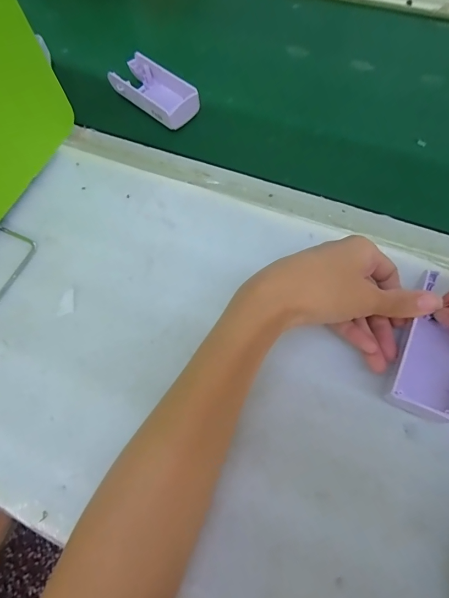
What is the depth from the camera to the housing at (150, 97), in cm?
39.2
